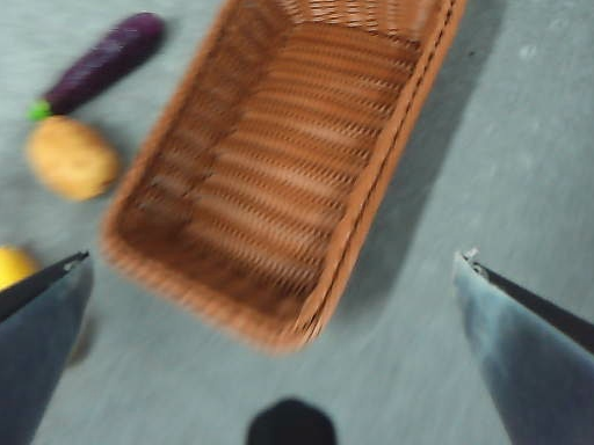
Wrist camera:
the potato at column 71, row 158 aperture needed: 87 mm
viewer distance to the purple eggplant at column 125, row 48: 508 mm
sensor-to-brown wicker basket at column 254, row 187 distance: 424 mm
